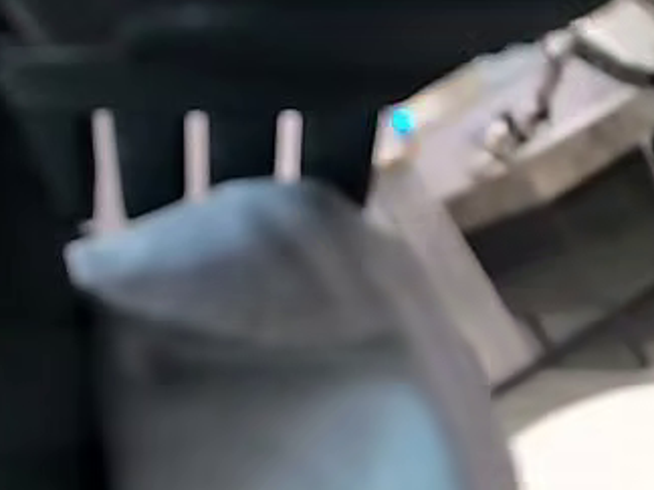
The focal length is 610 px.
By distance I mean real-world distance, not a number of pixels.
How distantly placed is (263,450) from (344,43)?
0.154ft

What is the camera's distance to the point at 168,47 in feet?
0.20

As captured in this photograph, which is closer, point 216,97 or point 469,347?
point 216,97

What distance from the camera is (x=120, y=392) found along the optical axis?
0.07m

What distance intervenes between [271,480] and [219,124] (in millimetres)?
49

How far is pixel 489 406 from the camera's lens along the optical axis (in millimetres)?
94

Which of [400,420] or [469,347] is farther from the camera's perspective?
[469,347]

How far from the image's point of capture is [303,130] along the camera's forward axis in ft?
0.31

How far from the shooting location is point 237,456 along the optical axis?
0.07 m

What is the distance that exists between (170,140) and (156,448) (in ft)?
0.14

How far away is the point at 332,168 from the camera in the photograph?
98mm

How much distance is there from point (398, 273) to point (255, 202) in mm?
24

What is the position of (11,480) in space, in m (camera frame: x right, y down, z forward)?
(-0.034, 0.025, 0.061)

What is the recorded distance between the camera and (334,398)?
0.07 meters

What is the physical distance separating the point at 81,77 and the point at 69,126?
0.052ft

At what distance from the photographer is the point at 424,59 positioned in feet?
0.22

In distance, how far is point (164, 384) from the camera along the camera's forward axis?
0.07 meters

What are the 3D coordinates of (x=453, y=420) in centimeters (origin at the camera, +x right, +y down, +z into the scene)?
(1.5, 2.1, 7.7)

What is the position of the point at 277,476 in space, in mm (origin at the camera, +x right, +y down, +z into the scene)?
(-6, 27, 72)

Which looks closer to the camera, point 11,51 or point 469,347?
point 11,51

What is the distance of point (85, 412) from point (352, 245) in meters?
0.04
